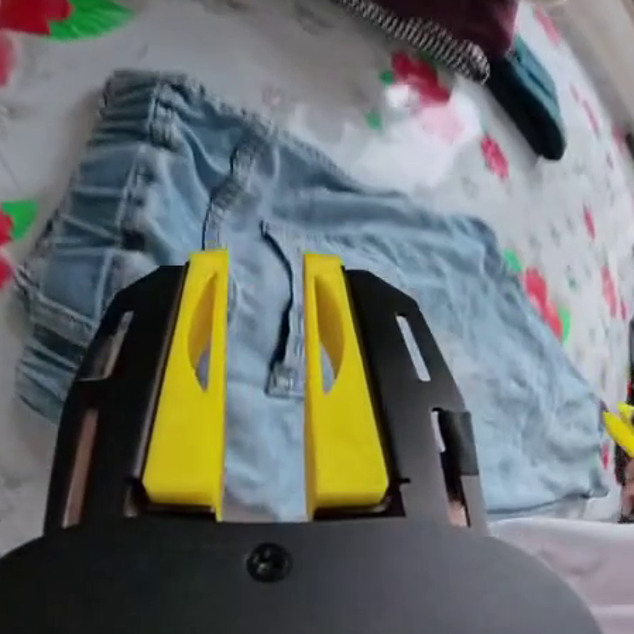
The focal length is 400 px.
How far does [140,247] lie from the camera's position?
6.18 inches

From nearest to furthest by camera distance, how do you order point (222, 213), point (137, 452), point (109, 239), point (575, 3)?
1. point (137, 452)
2. point (109, 239)
3. point (222, 213)
4. point (575, 3)

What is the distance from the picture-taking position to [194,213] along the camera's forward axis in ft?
0.612

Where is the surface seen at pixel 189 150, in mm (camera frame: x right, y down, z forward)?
(-64, -83, 180)

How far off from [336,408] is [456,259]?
306 mm

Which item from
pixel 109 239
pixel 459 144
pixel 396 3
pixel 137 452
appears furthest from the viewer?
pixel 459 144

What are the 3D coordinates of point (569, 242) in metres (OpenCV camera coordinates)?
(0.445, -0.114, 0.612)

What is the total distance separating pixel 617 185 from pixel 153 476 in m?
1.518

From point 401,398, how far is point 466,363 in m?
0.293

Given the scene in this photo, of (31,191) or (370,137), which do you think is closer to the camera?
(31,191)

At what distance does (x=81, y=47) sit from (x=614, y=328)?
1023 mm

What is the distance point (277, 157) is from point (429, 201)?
0.651ft

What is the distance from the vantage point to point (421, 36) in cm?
37.6

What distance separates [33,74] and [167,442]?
0.753ft

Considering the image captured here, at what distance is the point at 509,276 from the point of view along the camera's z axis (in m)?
0.393

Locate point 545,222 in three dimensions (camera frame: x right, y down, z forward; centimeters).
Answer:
(35.8, -13.4, 55.0)

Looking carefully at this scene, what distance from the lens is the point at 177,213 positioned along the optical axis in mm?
172

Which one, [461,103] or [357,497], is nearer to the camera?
[357,497]

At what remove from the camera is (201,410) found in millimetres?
75

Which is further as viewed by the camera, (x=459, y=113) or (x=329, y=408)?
(x=459, y=113)

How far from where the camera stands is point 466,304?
1.165ft

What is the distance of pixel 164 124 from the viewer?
167 millimetres

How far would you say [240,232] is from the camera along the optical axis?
216mm
